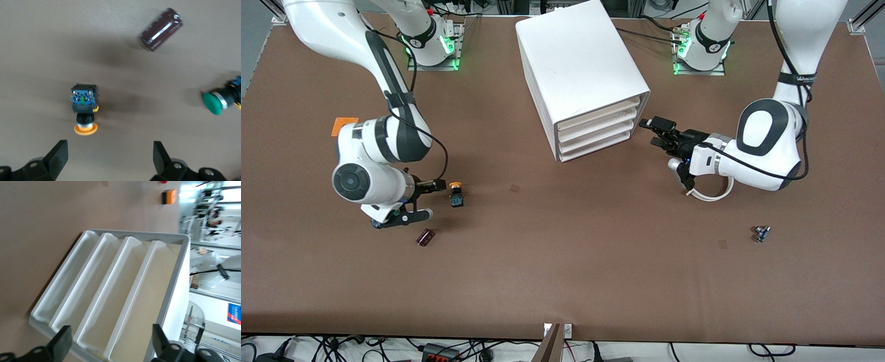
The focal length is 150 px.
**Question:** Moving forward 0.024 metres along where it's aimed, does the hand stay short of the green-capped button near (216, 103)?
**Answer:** yes

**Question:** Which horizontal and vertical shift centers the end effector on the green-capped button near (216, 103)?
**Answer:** 0.155 metres to the right; 0.035 metres up

